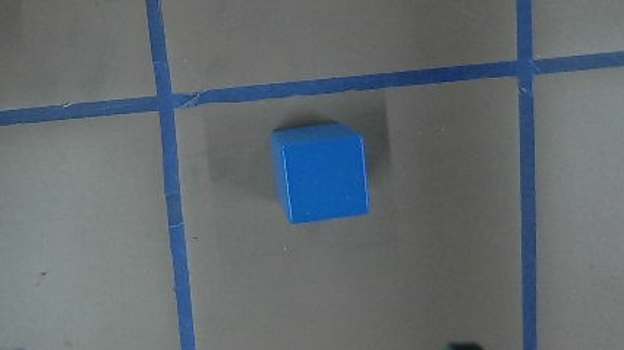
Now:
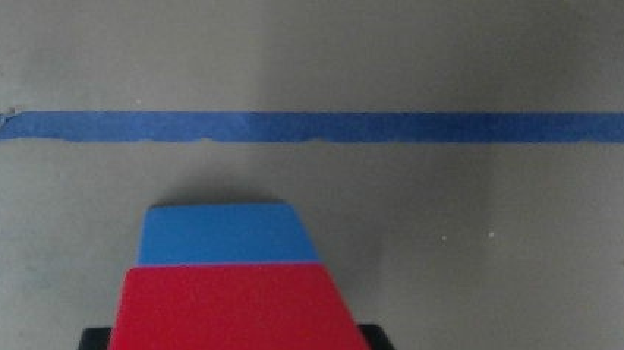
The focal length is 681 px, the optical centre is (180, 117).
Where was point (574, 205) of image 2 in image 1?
[482, 110]
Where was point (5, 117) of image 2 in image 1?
[199, 94]
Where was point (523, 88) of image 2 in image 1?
[448, 55]
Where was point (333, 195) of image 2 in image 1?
[362, 117]
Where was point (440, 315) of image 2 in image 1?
[422, 174]
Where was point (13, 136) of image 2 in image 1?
[204, 103]
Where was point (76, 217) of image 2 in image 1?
[236, 140]
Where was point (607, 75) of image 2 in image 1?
[488, 44]
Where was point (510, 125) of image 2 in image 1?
[444, 73]
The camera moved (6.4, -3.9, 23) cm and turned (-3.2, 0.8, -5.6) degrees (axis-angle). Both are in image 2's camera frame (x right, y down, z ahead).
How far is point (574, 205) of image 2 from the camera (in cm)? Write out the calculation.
Same point in image 1: (482, 110)
Lens distortion: small
Corrected for the turn = (482, 110) rotated by (3.2, -0.8, 5.6) degrees = (472, 101)
Shift in y = 101 - 205 = -104 px
Pixels from centre = 101 - 117 = -16 px
Depth = (focal length × move down - pixels from centre × move ahead) / shift = (681 × (-3.9) - (-16) × 23) / (-104) = (-2655.9 - (-368)) / (-104) = -2287.9 / (-104) = 22.0 cm
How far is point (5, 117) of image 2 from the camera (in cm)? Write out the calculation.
Same point in image 1: (199, 94)
Lens distortion: small
Corrected for the turn = (199, 94) rotated by (3.2, -0.8, 5.6) degrees = (194, 57)
Shift in x = 194 - 5 = 189 px
Pixels from centre = 194 - 180 = 14 px
Depth = (focal length × move right - pixels from centre × move ahead) / shift = (681 × 6.4 - 14 × 23) / 189 = (4358.4 - 322) / 189 = 4036.4 / 189 = 21.4 cm
